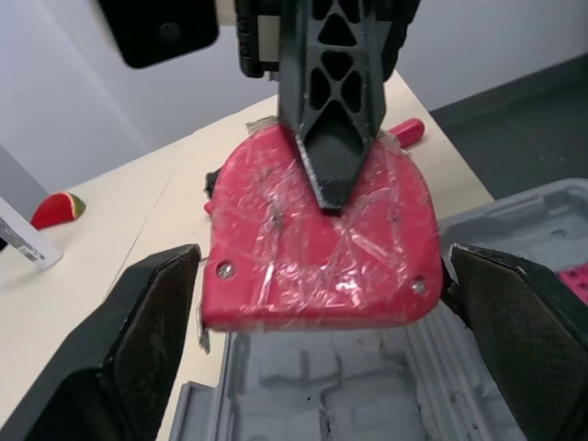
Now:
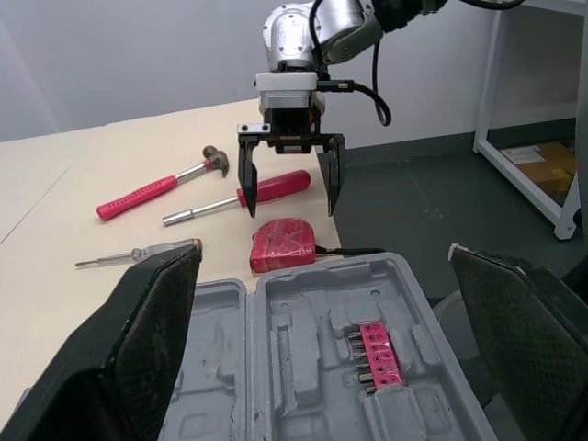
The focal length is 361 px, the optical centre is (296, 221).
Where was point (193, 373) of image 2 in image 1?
[351, 355]
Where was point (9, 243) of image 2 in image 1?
[134, 253]
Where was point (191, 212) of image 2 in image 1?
hidden
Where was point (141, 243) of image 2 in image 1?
hidden
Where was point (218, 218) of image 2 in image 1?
hidden
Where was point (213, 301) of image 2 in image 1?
hidden
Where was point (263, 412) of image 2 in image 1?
[461, 393]
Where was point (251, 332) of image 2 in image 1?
hidden
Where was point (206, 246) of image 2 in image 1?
hidden
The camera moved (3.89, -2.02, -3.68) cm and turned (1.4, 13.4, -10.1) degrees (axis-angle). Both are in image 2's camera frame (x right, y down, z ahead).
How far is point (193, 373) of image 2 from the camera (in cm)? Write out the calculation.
Same point in image 1: (351, 355)
Lens distortion: small
With the camera's turn undone = (351, 355) rotated by (-1.4, -13.4, 10.1) degrees = (241, 365)
Disparity in x = 241 - 193 = 48 px
Pixels from centre = 241 - 296 = -55 px
Depth = (focal length × move right - pixels from centre × move ahead) / disparity = (361 × 3.89 - (-55) × (-3.68)) / 48 = (1404.29 - 202.4) / 48 = 1201.89 / 48 = 25.0 cm
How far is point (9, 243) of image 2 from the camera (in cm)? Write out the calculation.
Same point in image 1: (134, 253)
Lens distortion: small
With the camera's turn undone = (134, 253) rotated by (-1.4, -13.4, 10.1) degrees = (14, 226)
Disparity in y = 226 - 243 = -17 px
Pixels from centre = 226 - 221 = 5 px
Depth = (focal length × move down - pixels from centre × move ahead) / disparity = (361 × (-2.02) - 5 × (-3.68)) / (-17) = (-729.22 - (-18.4)) / (-17) = -710.82 / (-17) = 41.8 cm
